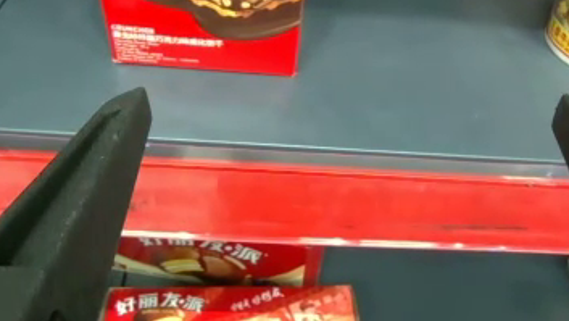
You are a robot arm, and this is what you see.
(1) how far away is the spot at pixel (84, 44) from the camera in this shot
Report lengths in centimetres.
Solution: ~30 cm
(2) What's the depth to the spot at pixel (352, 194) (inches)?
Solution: ~10 in
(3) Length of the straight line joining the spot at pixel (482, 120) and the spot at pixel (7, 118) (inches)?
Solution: ~9 in
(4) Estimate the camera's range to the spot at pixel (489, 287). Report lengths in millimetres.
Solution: ~737 mm
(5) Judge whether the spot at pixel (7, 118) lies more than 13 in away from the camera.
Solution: no
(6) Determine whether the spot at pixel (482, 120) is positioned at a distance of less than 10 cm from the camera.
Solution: no
